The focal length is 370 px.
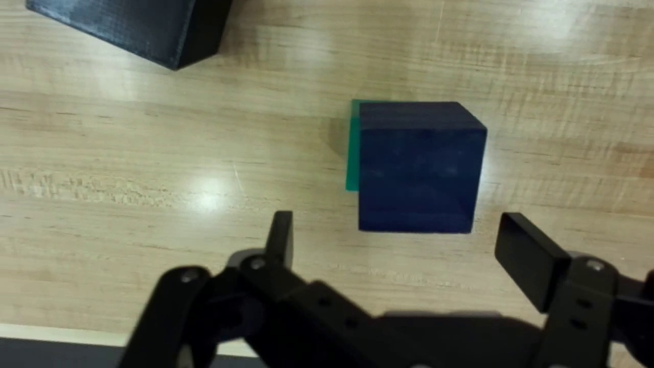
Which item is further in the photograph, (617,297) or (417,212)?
(417,212)

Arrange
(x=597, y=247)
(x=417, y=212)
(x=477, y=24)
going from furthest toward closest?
(x=597, y=247), (x=477, y=24), (x=417, y=212)

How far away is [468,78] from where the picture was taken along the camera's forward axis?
0.766 ft

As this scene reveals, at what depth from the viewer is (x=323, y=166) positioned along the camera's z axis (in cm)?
26.0

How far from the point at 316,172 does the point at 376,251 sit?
0.080 meters

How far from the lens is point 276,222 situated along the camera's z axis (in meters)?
0.143

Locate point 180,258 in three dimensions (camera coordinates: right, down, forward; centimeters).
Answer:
(-11.6, 5.9, 29.5)

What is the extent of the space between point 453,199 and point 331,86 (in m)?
0.115

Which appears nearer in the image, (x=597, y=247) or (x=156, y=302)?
(x=156, y=302)

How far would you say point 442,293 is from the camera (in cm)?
30.4

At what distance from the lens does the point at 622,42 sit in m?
0.222

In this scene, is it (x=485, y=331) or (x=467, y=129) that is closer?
(x=485, y=331)

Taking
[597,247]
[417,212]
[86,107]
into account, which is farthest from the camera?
[597,247]

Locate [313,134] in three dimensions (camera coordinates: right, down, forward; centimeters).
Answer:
(-0.9, -3.4, 25.1)

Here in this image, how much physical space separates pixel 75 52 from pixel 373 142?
0.204m

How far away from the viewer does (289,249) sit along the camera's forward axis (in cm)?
14.0

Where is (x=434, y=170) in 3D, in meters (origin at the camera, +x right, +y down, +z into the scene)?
(0.044, -0.006, 0.155)

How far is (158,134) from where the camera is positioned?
253mm

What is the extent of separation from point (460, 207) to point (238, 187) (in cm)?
16.1

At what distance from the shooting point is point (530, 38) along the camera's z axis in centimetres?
22.2

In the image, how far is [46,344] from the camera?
0.341 meters

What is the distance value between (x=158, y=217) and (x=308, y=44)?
16.7 cm

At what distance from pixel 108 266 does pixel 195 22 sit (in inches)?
8.83
